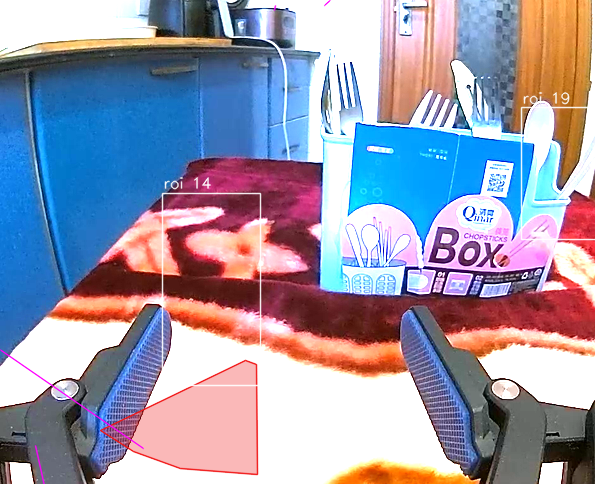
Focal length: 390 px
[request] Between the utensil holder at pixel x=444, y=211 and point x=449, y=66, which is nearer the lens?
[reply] The utensil holder at pixel x=444, y=211
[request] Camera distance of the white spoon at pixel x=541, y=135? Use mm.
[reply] 263 millimeters
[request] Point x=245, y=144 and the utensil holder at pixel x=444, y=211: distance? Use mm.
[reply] 1004 millimeters
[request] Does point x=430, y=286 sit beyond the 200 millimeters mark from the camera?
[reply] Yes
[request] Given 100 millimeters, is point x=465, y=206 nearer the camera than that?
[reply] No
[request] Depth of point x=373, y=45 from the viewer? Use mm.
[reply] 1394 millimeters
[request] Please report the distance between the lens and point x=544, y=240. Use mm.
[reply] 247 millimeters
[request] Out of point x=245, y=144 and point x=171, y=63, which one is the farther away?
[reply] Point x=245, y=144
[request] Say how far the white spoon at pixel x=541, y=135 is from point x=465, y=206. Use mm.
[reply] 115 millimeters
